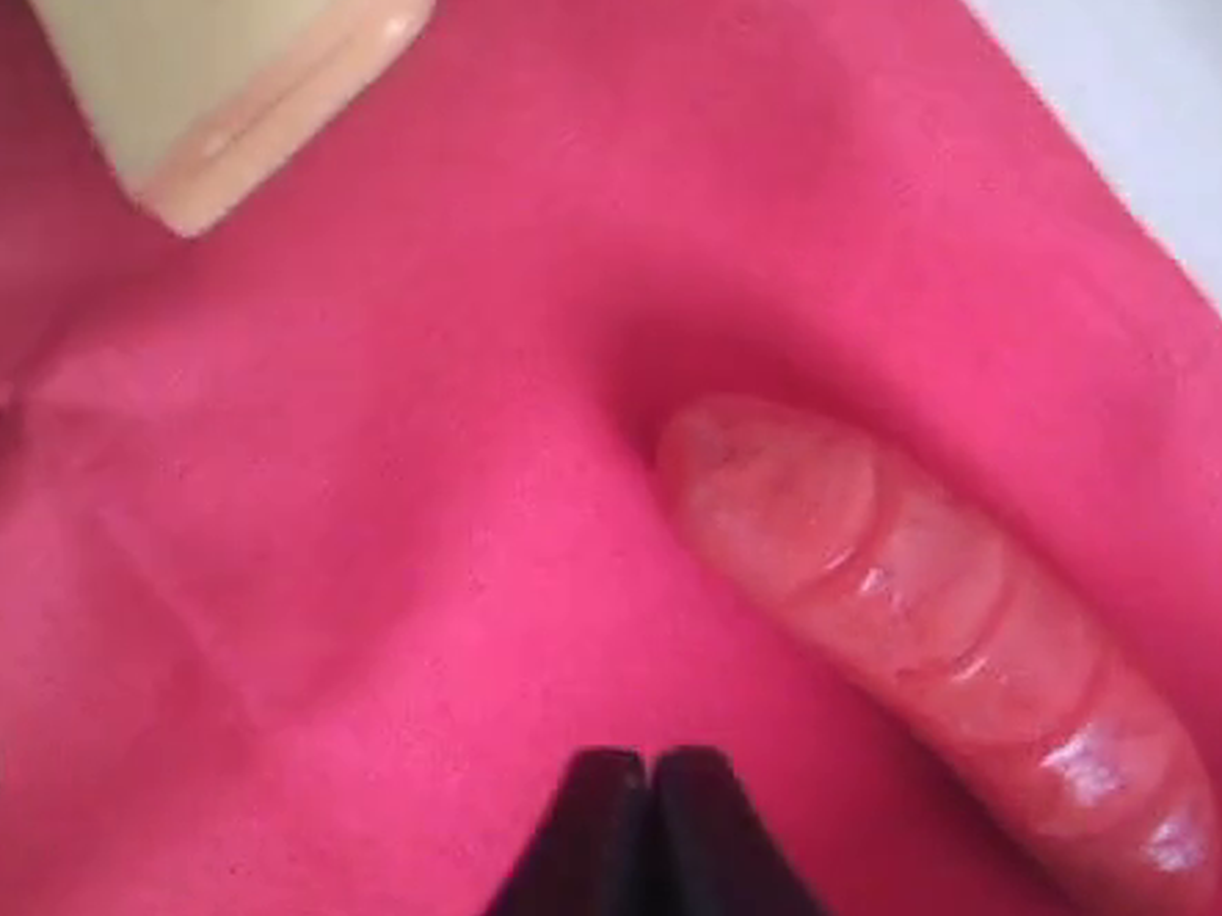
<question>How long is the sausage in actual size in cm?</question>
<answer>9.2</answer>
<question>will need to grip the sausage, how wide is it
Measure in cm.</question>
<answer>2.8</answer>
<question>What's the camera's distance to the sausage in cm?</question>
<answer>17.0</answer>
